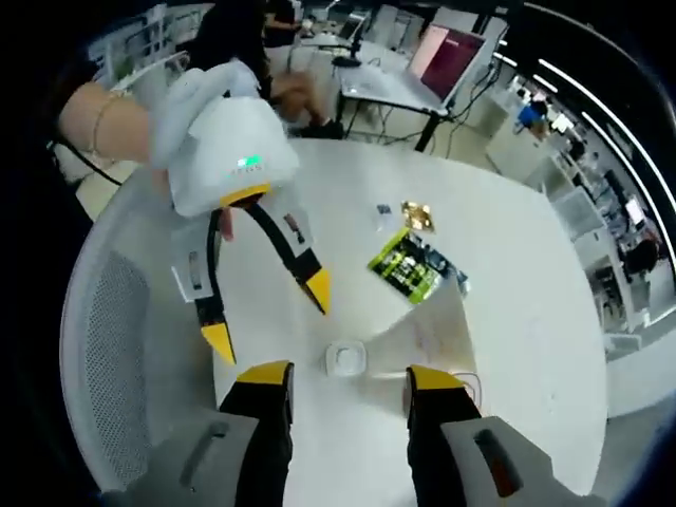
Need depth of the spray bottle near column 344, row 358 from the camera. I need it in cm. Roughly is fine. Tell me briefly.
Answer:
The spray bottle near column 344, row 358 is at a depth of 15cm.
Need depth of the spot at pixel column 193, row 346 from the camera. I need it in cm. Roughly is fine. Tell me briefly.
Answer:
The spot at pixel column 193, row 346 is at a depth of 22cm.
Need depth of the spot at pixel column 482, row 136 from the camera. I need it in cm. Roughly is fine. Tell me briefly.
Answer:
The spot at pixel column 482, row 136 is at a depth of 273cm.
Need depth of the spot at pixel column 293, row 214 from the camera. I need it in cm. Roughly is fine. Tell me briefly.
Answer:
The spot at pixel column 293, row 214 is at a depth of 16cm.
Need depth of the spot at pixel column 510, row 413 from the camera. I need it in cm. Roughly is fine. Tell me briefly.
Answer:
The spot at pixel column 510, row 413 is at a depth of 25cm.
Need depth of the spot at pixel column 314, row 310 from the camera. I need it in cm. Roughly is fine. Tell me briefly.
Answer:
The spot at pixel column 314, row 310 is at a depth of 29cm.
